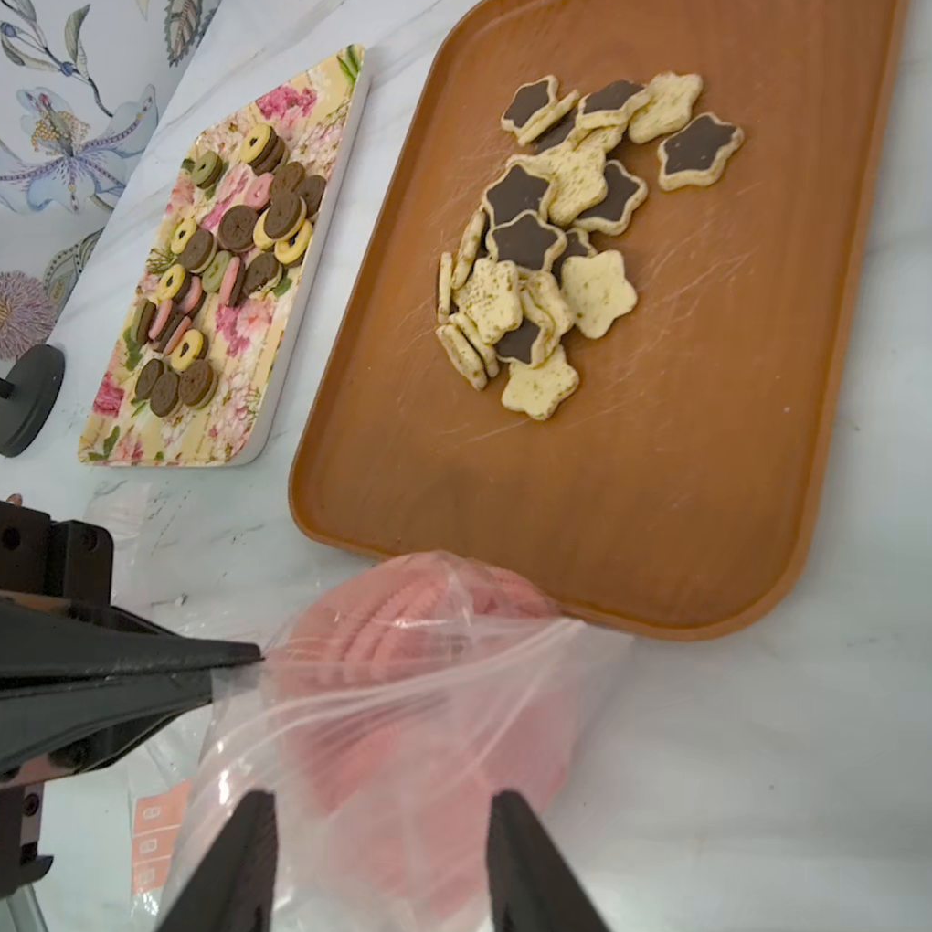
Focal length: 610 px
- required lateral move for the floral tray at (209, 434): Left
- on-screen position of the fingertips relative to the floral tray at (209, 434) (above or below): Below
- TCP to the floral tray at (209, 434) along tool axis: 0.304 m
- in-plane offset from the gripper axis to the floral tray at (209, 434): Left by 0.113 m, down by 0.061 m
